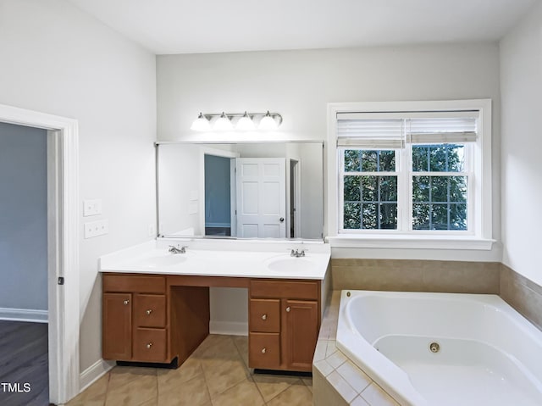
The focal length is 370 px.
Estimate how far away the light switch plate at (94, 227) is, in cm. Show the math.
Endpoints: (83, 231), (108, 226)
Physical span ≈ 17.4 cm
Apparent span = √((108 - 83)² + (231 - 226)²) = 25 px
Distance from the camera = focal length · physical span / apparent span = 370 · 17.4 / 25 = 257.5 cm
